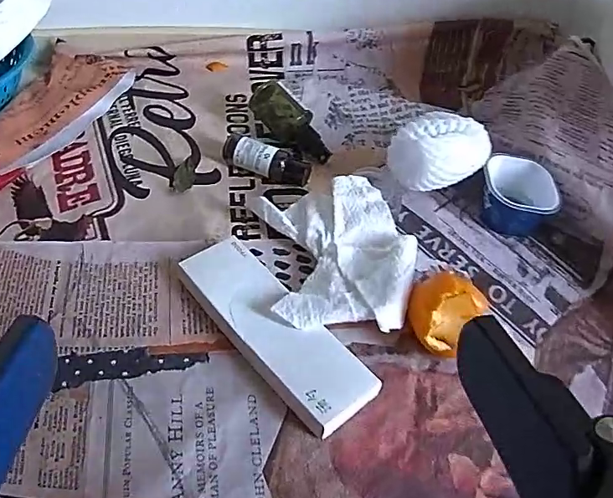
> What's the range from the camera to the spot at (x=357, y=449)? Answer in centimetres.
29.5 cm
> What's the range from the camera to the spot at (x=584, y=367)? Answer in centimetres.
34.4 cm
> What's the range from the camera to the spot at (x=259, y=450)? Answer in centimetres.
28.9 cm
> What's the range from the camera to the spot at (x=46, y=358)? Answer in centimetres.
10.3 cm
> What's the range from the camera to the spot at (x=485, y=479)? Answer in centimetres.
28.6 cm
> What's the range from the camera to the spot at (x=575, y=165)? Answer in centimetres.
41.9 cm
